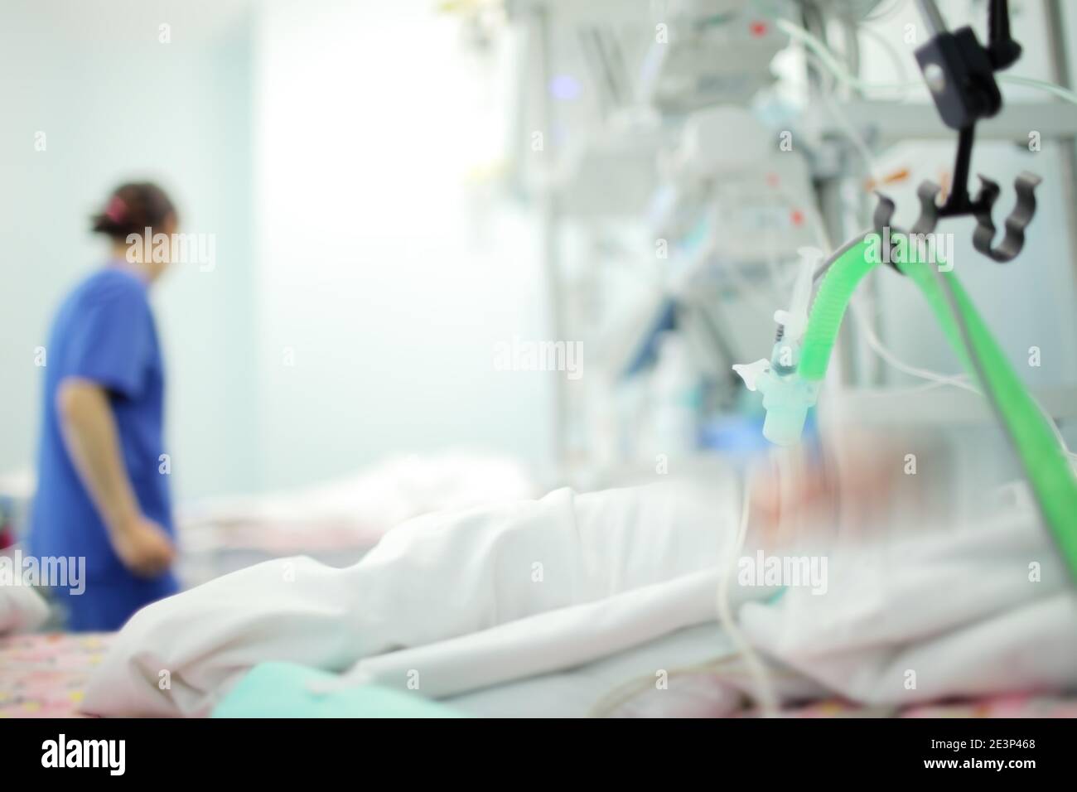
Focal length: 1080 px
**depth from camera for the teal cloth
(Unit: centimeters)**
75.9 cm or so.

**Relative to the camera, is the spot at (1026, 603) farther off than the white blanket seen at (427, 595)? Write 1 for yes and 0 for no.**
0

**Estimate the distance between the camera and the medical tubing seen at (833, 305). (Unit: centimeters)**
Depth: 86.4 cm.

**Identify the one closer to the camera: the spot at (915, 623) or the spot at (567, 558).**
The spot at (915, 623) is nearer.

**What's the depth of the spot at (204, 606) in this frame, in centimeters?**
That's 82.2 cm.

